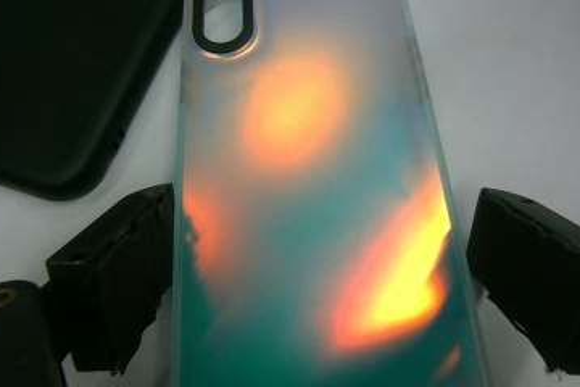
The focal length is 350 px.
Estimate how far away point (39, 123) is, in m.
0.10
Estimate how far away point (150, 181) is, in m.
0.10
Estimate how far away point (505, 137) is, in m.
0.11
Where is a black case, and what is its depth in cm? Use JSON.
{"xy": [55, 60], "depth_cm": 10.7}
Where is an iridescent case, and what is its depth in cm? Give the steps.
Position in the image: (323, 286)
Edges: (182, 193), (448, 193)
Apparent span = 448 − 182 = 266 px
Physical span ≈ 7.2 cm
Depth = focal length × physical span / apparent span = 350 × 7.2 / 266 = 9.5 cm
